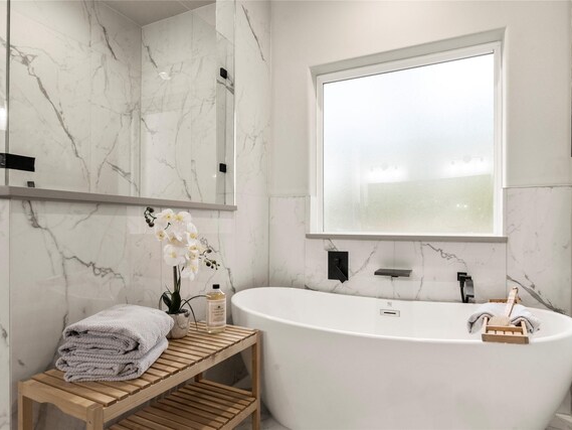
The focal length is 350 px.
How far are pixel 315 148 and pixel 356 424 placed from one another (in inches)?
67.0

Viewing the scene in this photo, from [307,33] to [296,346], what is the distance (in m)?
2.04

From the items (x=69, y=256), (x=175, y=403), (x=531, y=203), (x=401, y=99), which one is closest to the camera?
(x=69, y=256)

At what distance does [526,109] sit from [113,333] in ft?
7.16

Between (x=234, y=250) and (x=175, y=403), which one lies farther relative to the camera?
(x=234, y=250)

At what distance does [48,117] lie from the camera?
128 centimetres

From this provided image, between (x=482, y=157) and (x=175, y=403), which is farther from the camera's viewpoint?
(x=482, y=157)

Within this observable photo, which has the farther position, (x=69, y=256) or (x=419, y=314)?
(x=419, y=314)

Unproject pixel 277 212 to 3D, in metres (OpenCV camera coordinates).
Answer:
(-0.06, -0.01, 2.53)

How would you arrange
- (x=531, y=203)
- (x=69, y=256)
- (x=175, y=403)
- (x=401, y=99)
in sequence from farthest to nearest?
(x=401, y=99), (x=531, y=203), (x=175, y=403), (x=69, y=256)

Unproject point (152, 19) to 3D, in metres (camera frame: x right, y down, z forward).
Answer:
(-0.64, -0.94, 1.71)

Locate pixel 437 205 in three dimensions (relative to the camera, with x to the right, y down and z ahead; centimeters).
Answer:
(95, -6, 218)

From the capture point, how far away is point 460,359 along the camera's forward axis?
4.26 feet

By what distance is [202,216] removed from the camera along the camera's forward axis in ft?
6.26

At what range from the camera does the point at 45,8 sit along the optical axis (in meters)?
1.30

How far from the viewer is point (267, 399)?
1.71 m

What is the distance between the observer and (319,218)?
251 centimetres

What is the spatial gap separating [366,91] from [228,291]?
163 cm

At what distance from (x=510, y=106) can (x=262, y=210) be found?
1618mm

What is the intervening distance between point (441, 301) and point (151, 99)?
189cm

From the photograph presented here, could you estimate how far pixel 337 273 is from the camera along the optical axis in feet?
7.52

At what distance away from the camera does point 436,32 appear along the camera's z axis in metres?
2.06

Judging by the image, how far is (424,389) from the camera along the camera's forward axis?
1351mm
